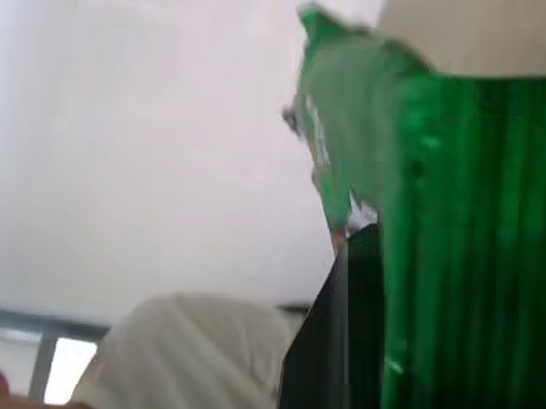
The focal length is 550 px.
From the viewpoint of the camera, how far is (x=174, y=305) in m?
0.778

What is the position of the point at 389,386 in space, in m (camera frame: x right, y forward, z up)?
(0.013, 0.059, -0.020)

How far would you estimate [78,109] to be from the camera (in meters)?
0.799

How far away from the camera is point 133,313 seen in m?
0.781

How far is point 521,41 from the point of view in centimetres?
32.9

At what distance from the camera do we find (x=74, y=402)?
64.6 centimetres

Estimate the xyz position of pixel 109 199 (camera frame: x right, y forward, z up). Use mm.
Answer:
(-256, 904, 8)

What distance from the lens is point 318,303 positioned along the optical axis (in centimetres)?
7.7

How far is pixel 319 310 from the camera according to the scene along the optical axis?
0.075 metres

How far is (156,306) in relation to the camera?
0.779m

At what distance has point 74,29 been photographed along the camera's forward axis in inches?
28.34

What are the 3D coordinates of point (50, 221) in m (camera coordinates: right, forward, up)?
(-0.352, 0.923, -0.028)
